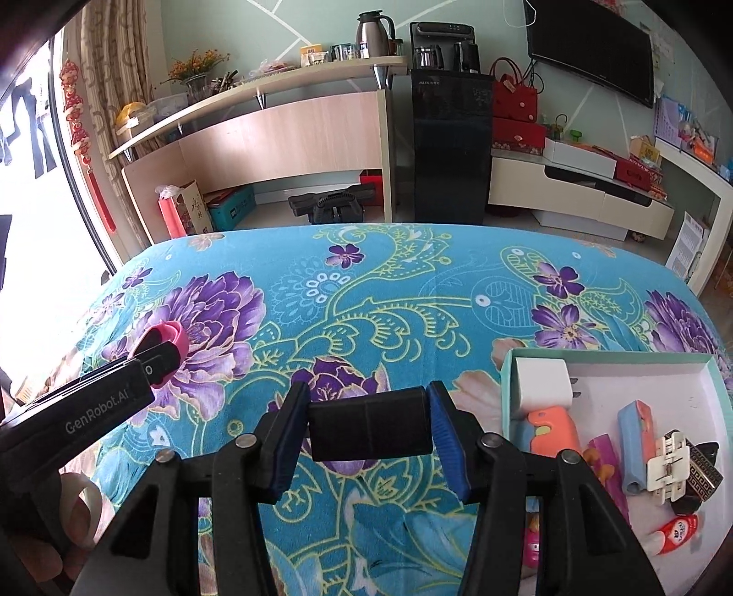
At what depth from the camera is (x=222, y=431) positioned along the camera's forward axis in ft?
0.590

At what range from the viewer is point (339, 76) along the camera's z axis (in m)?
0.927

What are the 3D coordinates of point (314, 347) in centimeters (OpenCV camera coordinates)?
(-4.2, 2.7, 23.1)

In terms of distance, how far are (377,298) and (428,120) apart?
0.993 metres

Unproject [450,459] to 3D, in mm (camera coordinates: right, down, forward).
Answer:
(26, 44, 76)

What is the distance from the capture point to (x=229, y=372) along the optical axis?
21.9 centimetres

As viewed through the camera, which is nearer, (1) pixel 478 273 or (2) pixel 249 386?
(2) pixel 249 386

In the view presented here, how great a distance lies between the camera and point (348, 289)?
275 mm

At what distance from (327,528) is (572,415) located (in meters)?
0.186

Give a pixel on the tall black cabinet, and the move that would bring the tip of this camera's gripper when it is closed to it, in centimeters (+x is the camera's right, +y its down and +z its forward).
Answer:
[451,151], offset (35.0, -69.7, 83.0)

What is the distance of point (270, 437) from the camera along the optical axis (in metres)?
0.079

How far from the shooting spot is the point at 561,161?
3.014 feet

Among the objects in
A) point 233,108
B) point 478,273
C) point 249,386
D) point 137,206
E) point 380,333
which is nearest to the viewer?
point 249,386

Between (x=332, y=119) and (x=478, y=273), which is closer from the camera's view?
(x=478, y=273)

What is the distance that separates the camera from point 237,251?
0.359 metres

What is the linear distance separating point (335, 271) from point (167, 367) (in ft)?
0.649

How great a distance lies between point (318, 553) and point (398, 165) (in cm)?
146.1

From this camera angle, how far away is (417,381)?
0.661 feet
